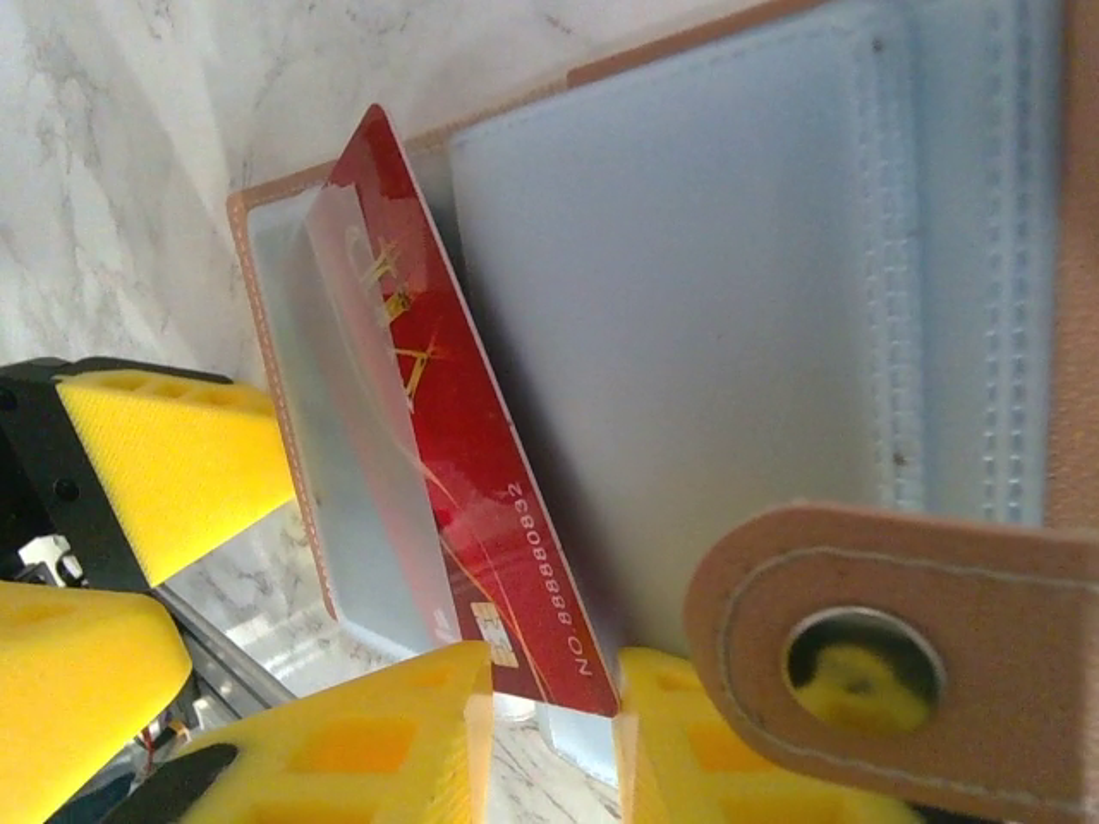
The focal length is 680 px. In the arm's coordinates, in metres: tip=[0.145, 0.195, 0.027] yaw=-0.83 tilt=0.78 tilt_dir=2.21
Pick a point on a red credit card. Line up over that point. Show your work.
Red credit card: pixel (409, 335)
Going straight down, the gripper lands at: (555, 677)
Offset right in the picture ≈ -0.027 m
Offset up in the picture ≈ 0.044 m
Picture right, in the arm's axes = (cos(yaw), sin(yaw)) = (cos(-0.83), sin(-0.83)) = (0.675, -0.738)
Picture up, in the arm's axes = (-sin(yaw), cos(yaw)) = (0.738, 0.675)
Move = offset right · picture right + offset up · picture up = -0.027 · (0.675, -0.738) + 0.044 · (0.738, 0.675) = (0.014, 0.050) m
Goal = tip + move = (0.145, 0.195) + (0.014, 0.050) = (0.159, 0.245) m
Length of the move = √(0.014² + 0.050²) = 0.052 m
Lined up to begin with (within 0.02 m)? 0.052 ≥ 0.02, so no
